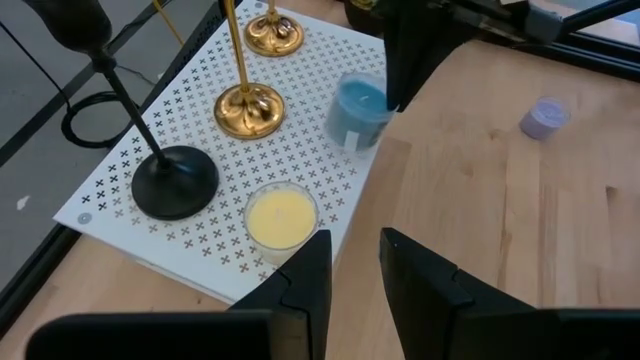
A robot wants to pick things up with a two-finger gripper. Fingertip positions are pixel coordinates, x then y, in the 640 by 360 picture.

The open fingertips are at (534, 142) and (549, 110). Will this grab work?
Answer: Yes

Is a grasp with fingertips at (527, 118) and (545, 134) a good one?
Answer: No

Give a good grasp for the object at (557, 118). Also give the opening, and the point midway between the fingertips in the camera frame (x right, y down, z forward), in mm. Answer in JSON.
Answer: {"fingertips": [[520, 110], [558, 138]], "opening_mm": 69, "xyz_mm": [336, -92, 499]}

